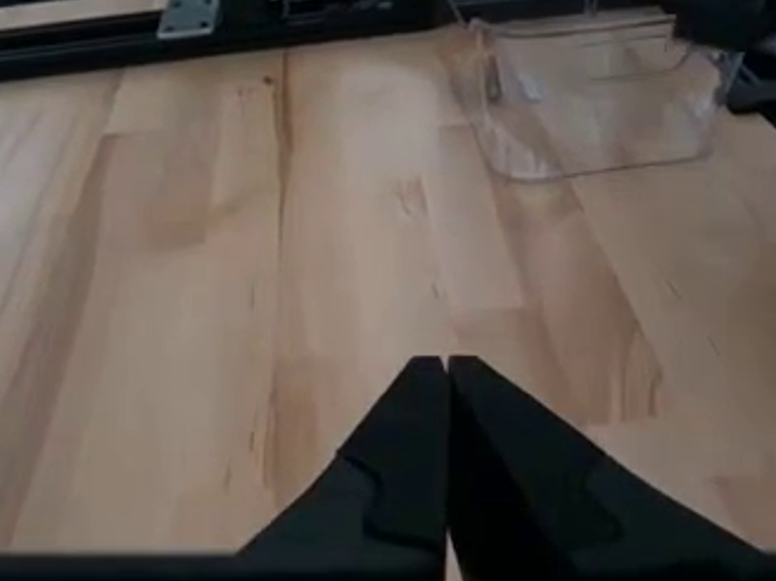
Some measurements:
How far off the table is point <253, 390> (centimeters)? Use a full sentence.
Relative to the table, the height of point <253, 390> is 0.0 centimetres.
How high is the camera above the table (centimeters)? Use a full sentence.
The lens's height over the table is 29.0 centimetres.
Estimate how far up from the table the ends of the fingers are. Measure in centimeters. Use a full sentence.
The tool tip's height over the table is 20.4 centimetres.
